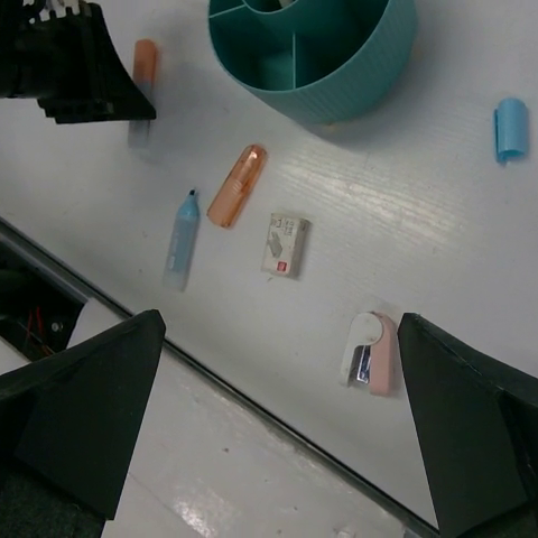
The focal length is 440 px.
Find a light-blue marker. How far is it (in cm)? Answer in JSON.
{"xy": [187, 218], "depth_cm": 44.6}
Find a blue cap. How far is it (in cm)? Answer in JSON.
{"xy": [511, 122], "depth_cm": 31.4}
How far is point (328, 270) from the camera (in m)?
0.389
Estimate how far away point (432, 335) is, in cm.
11.6
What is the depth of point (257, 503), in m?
0.406
